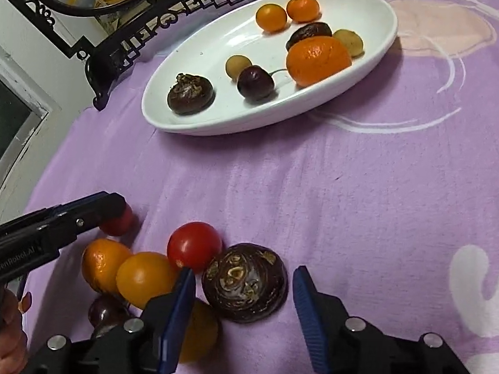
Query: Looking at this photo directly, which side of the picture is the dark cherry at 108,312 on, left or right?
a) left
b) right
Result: a
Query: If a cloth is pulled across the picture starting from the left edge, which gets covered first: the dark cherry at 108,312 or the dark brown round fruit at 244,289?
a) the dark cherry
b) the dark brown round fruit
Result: a
